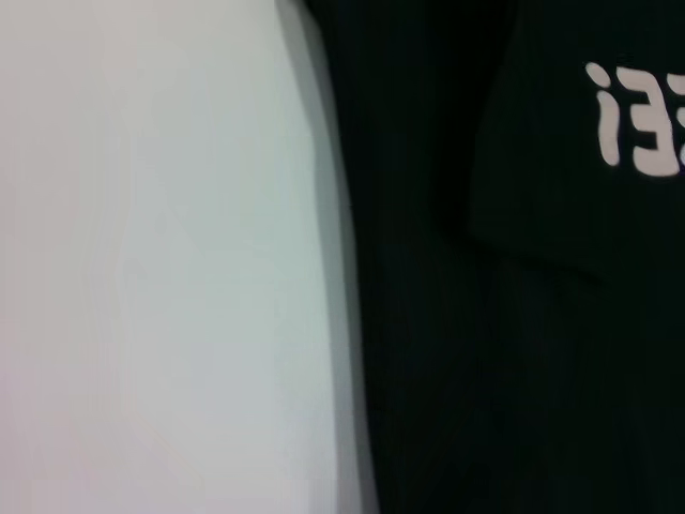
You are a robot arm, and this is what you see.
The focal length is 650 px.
The range from the camera to point column 165, row 471 is 0.168 metres.
As the crow flies, point column 118, row 61 to point column 638, row 93 is 0.237 metres.
The Euclidean distance from point column 588, row 102 to point column 331, row 147 measures 0.134 metres.
The depth of point column 118, row 61 is 0.190 metres.
The real-world distance between point column 165, row 471 and point column 421, row 146 is approximately 0.135 metres.
